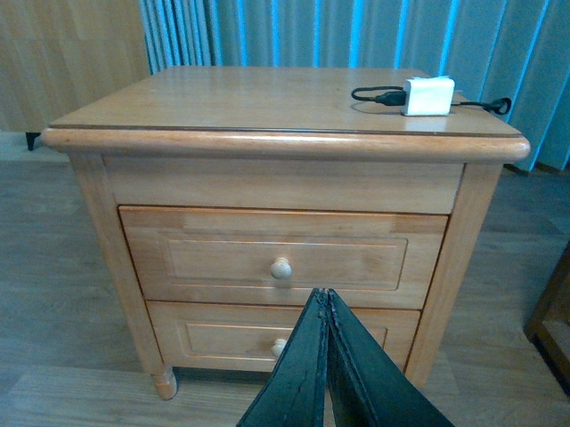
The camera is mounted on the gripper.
- What is the direct line distance between point [296, 392] and point [338, 334] in cm?
- The 3D distance between point [296, 392] and point [338, 334] comes to 1.9cm.
- Where along the depth axis is point [44, 306], counting from the camera in cm?
- The camera sees point [44, 306] at a depth of 84.1cm.
- Checking: how far is point [244, 335] from point [435, 139] in cm?
- Point [244, 335] and point [435, 139] sit about 36.7cm from each other.
- point [358, 22] vs point [244, 335], which is further away
- From the camera's viewpoint, the farther of point [358, 22] and point [244, 335] is point [358, 22].
- Judging by depth only, is point [412, 18] nearer to the viewer than point [338, 334]?
- No.
- How far is point [296, 392] from where the picture was taken in cm?
- The camera is separated from point [296, 392] by 6.3cm.
- Find the distance between point [435, 139] and the camera. Measure in cm.
- From the viewpoint of this photo, point [435, 139] is 33.9cm away.
